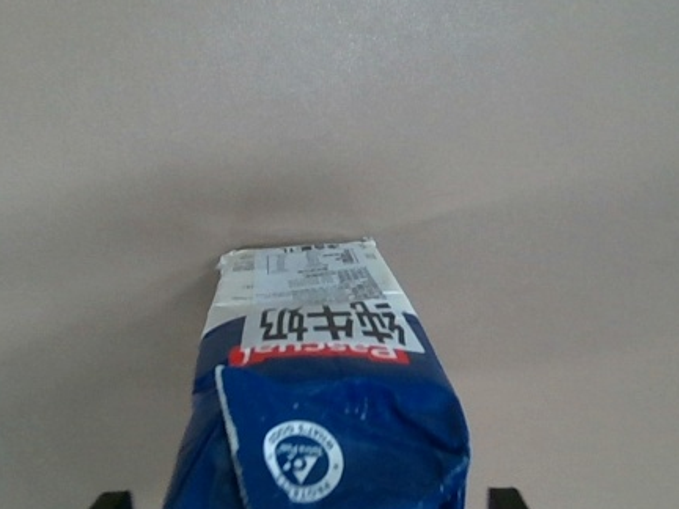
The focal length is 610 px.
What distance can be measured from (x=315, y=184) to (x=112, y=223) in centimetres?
9.8

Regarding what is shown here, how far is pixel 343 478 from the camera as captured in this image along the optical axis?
127 millimetres

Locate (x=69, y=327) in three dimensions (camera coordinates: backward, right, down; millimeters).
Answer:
(-298, -132, 36)

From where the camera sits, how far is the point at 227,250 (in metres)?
0.299

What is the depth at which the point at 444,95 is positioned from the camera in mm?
292

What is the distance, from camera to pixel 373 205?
0.987 ft

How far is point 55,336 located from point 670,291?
32.3cm

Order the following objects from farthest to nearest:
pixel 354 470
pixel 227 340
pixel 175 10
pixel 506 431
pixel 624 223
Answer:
1. pixel 506 431
2. pixel 624 223
3. pixel 175 10
4. pixel 227 340
5. pixel 354 470

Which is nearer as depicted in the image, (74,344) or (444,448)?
(444,448)

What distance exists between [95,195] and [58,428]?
0.401ft

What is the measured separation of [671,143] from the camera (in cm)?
31.0

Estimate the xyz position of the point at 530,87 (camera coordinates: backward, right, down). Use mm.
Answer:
(-296, 93, -81)

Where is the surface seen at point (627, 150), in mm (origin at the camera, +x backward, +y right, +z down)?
(-308, 147, -53)

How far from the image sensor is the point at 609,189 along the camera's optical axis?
31.2 centimetres

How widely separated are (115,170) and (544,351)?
23.9 cm

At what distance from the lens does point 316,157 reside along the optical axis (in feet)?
0.960

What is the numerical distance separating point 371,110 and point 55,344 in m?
0.192

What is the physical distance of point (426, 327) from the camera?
0.318m

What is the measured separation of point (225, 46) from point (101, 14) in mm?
54

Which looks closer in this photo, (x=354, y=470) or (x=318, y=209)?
(x=354, y=470)

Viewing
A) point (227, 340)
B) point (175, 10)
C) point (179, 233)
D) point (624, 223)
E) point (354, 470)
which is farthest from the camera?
point (624, 223)

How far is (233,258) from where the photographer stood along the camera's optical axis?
28.9 centimetres

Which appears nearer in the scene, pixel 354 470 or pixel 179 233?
pixel 354 470
